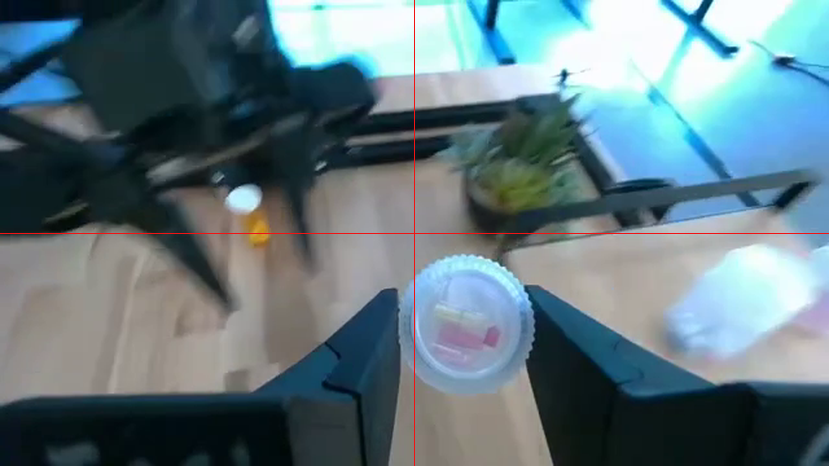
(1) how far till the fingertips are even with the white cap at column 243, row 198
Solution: around 281 millimeters
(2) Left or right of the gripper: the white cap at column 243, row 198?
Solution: left
